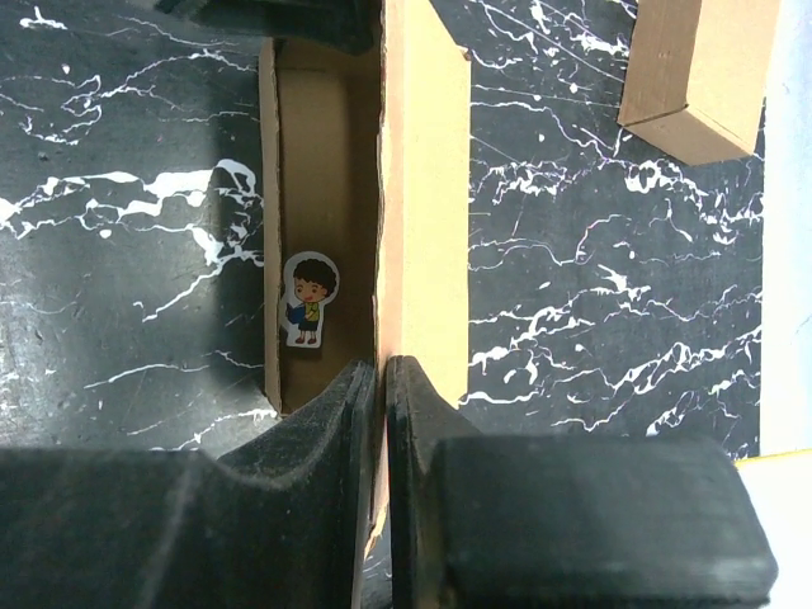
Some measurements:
would sliding the gripper to the right take it further from the cardboard at (694, 88)? no
Seen in this image, does the gripper lie left or right of the paper box at (364, 133)? right
